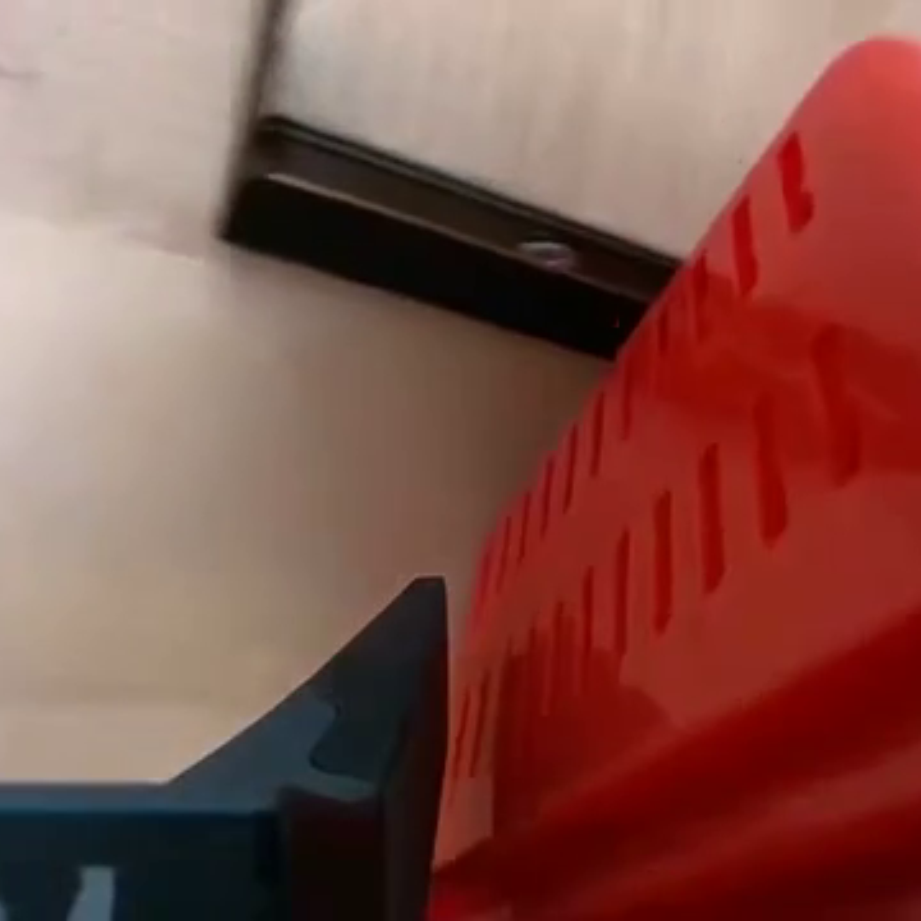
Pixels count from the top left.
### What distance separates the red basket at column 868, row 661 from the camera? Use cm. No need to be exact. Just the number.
5

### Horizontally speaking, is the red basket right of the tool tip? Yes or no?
Yes

